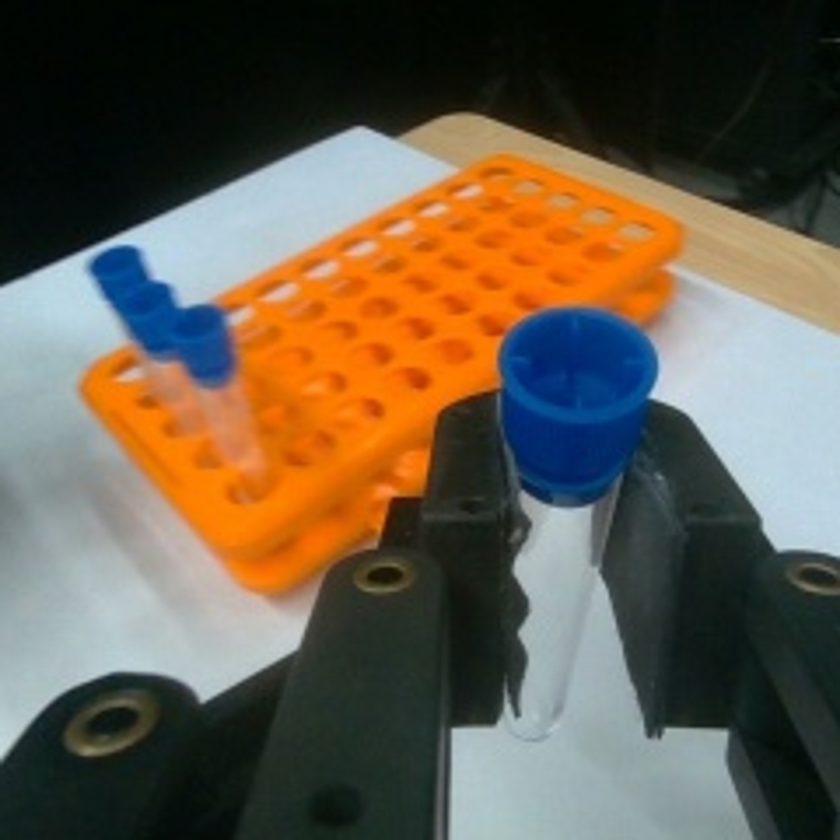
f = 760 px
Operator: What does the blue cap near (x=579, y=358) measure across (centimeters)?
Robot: ~1.3 centimeters
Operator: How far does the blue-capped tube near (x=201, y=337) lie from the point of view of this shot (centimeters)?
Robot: ~19.8 centimeters
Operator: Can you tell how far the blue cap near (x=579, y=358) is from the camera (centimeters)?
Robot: ~7.2 centimeters
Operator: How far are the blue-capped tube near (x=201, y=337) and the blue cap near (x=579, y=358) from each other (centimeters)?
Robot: ~15.0 centimeters
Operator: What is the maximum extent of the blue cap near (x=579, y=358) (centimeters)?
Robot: ~1.9 centimeters
